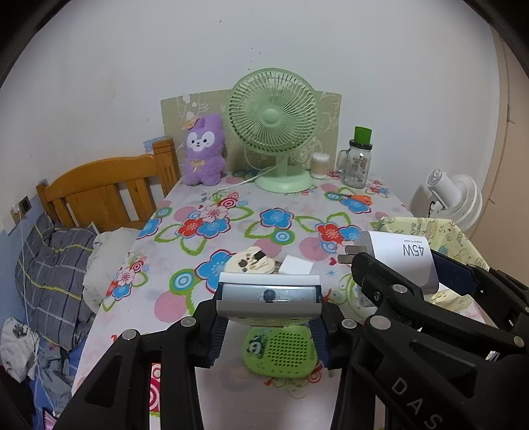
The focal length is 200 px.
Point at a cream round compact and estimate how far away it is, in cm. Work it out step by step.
Location: (252, 260)
Opposite edges: (228, 259), (273, 259)
Size in pixels = 273 - 228 = 45 px
Real size: about 7.5 cm
Depth = focal length * real size / size in pixels = 200 * 7.5 / 45 = 33.3 cm
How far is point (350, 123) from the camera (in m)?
0.581
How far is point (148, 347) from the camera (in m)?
0.060
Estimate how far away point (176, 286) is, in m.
0.298
